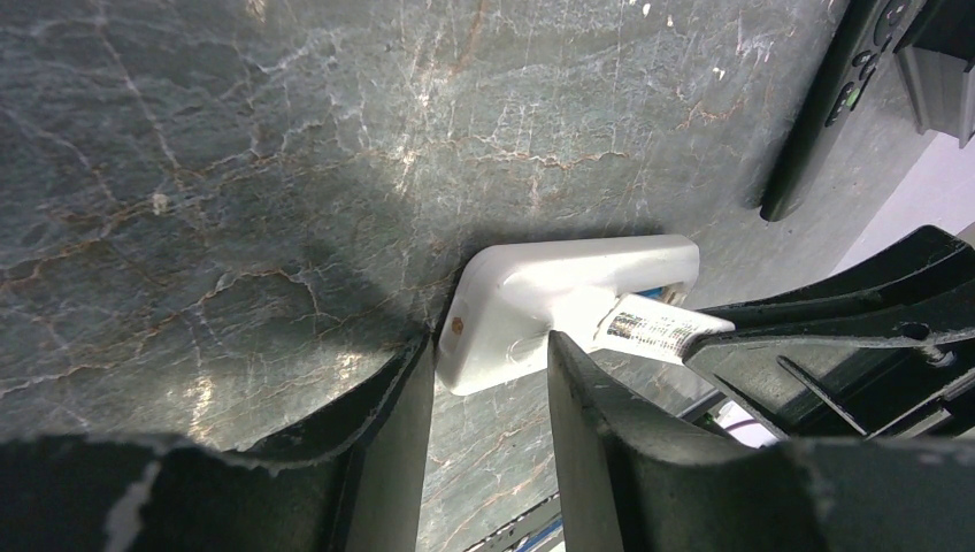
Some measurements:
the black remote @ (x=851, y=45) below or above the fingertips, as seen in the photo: Above.
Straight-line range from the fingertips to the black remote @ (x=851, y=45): 21 cm.
